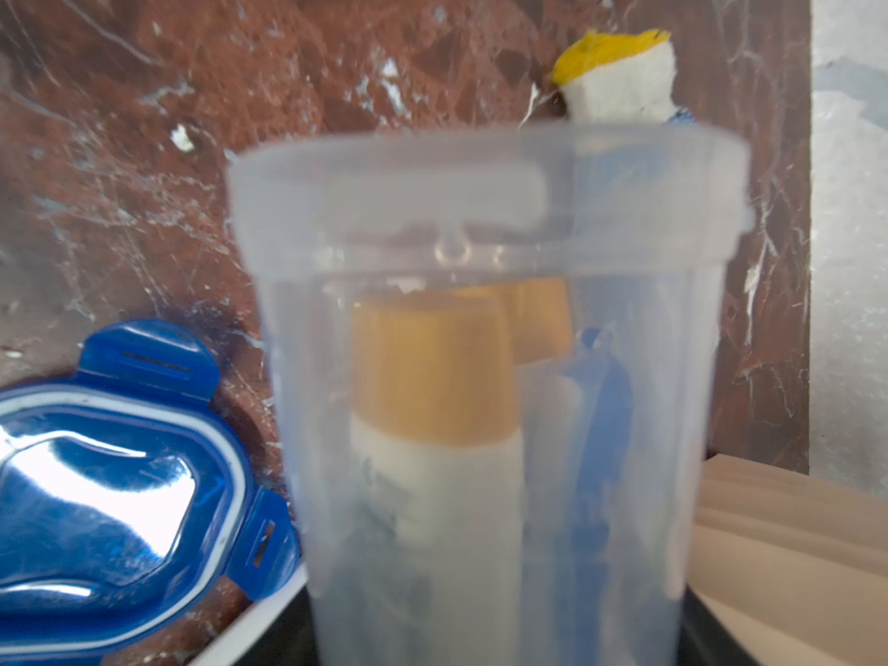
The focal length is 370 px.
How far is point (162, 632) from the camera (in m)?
0.135
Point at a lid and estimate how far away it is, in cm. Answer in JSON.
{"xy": [121, 507], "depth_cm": 12.1}
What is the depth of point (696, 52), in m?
0.227
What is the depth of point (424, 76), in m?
0.149
